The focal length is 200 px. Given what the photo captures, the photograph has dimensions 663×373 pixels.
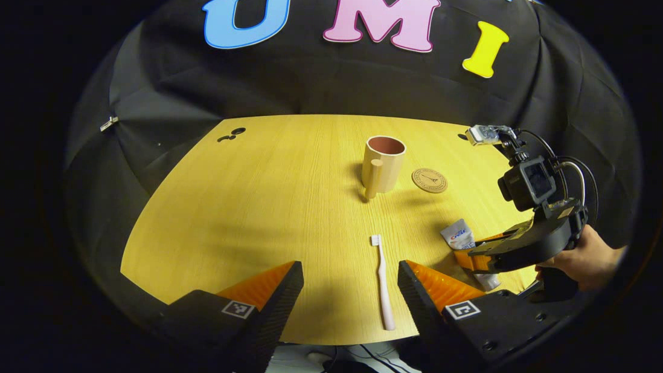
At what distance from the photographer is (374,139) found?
358 millimetres

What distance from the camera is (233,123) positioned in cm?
62.7

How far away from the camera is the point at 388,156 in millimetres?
309

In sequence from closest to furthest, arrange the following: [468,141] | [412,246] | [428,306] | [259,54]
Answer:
[428,306]
[412,246]
[259,54]
[468,141]

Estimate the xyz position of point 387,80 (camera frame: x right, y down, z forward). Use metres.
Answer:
(0.181, -0.409, 0.542)

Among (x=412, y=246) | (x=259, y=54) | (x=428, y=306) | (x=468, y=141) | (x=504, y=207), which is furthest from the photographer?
(x=468, y=141)

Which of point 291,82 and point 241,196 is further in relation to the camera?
point 291,82

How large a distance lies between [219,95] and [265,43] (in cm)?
28.2

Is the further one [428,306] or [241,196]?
[241,196]

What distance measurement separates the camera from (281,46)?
0.435 m

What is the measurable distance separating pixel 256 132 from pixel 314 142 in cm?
20.6

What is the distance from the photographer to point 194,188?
37.6 cm

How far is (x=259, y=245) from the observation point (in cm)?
28.5

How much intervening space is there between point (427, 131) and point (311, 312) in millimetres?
678

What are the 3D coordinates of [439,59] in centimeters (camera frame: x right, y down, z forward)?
(35.2, -49.3, 44.5)

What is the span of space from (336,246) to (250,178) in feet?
0.826

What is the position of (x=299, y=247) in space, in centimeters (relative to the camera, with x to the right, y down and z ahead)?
(-5.2, 10.8, 28.6)

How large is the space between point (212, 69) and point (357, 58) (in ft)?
1.645

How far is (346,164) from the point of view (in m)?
0.444

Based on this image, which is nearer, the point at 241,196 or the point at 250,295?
the point at 250,295

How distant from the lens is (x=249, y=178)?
0.404 metres

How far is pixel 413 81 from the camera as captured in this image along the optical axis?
21.13 inches

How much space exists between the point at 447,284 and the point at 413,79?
0.689 metres
